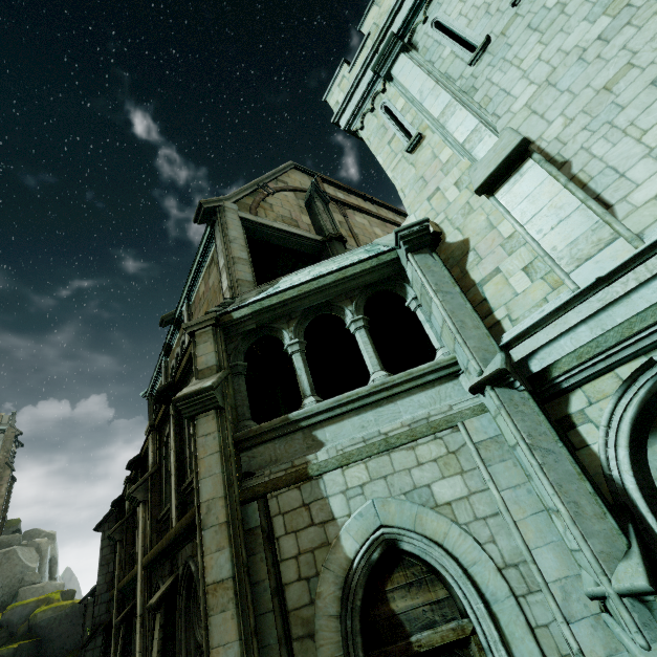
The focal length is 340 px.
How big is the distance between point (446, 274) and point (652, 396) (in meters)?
3.22

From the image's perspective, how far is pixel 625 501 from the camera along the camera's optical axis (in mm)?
4130

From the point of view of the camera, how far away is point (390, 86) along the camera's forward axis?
29.8ft

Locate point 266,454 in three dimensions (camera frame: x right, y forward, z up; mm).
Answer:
(-1070, 5775, -2162)

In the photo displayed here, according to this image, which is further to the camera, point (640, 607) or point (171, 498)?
point (171, 498)

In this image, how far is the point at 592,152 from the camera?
4.80m

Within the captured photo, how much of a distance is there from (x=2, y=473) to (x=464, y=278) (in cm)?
5891

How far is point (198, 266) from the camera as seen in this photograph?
12.6 meters

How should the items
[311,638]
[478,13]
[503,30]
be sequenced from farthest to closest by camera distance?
[478,13]
[503,30]
[311,638]

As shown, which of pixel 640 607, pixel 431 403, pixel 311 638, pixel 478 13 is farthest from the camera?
pixel 478 13

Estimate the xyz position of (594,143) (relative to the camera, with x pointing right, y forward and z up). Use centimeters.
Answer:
(382, 479, 266)

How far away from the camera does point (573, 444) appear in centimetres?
459

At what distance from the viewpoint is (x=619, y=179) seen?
14.7ft

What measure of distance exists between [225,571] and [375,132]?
10401 mm

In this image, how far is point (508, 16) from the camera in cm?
641

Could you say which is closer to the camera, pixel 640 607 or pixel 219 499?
pixel 640 607

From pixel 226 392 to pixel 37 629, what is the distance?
4185 centimetres

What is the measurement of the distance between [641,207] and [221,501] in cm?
694

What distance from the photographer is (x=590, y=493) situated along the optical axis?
4029mm

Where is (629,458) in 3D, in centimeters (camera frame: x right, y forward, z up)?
(373, 416, -162)

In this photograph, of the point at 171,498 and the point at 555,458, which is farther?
the point at 171,498

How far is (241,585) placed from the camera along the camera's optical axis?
4531 millimetres

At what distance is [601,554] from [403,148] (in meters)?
8.54
